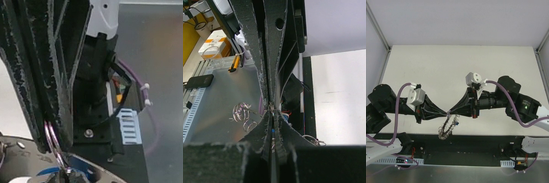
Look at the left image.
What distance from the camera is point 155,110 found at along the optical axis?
0.669 meters

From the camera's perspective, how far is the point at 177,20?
0.827 meters

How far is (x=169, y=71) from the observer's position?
2.396ft

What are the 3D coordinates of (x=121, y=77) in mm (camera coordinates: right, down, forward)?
(49, -22, 679)

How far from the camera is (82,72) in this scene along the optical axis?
595 mm

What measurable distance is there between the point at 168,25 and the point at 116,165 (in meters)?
0.354

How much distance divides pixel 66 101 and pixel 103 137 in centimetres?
46.1

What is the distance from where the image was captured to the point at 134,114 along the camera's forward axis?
0.651 meters

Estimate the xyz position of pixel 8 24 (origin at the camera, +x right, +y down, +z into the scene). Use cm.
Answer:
(-2.8, -2.2, 13.5)

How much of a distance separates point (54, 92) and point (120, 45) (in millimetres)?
637

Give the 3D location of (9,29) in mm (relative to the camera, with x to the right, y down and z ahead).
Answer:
(-28, -21, 136)

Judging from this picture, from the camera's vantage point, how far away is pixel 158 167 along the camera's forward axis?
1.946ft

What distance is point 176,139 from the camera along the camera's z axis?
0.631 m

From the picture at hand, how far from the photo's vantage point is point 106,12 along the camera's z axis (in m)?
0.539

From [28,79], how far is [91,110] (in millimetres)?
500

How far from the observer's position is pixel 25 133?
0.612m
